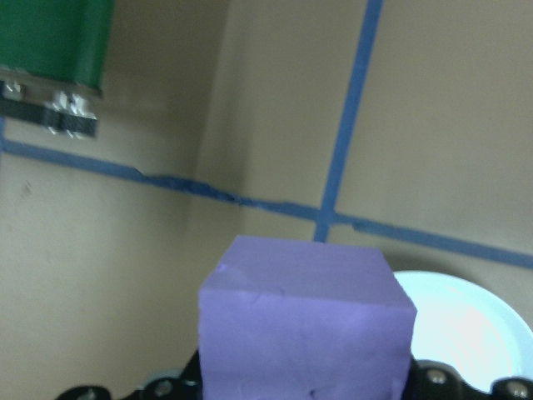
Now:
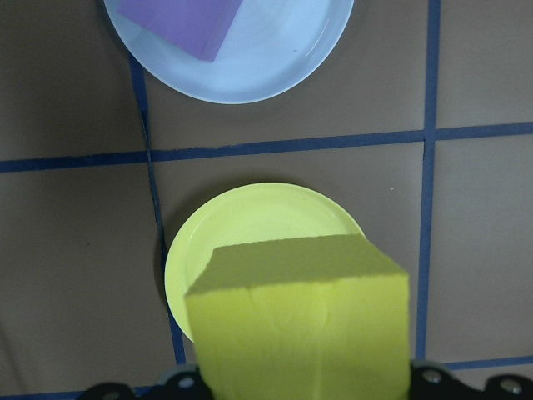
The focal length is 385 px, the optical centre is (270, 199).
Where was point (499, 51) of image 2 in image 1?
out of view
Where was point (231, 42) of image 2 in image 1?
out of view
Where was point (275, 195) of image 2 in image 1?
out of view
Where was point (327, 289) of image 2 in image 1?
moved
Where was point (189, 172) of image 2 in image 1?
out of view
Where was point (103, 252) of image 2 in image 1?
out of view
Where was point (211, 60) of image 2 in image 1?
out of view
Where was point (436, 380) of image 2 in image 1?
on the gripper
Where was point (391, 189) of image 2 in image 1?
out of view
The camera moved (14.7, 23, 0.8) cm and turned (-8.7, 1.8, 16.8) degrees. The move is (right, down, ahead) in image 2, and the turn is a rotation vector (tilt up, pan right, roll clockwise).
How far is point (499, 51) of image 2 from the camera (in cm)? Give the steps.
Same point in image 1: out of view, so can't triangulate
Depth by eye ≈ 32.1 cm
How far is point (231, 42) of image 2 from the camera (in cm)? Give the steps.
Same point in image 1: out of view, so can't triangulate
Depth by eye ≈ 30.8 cm
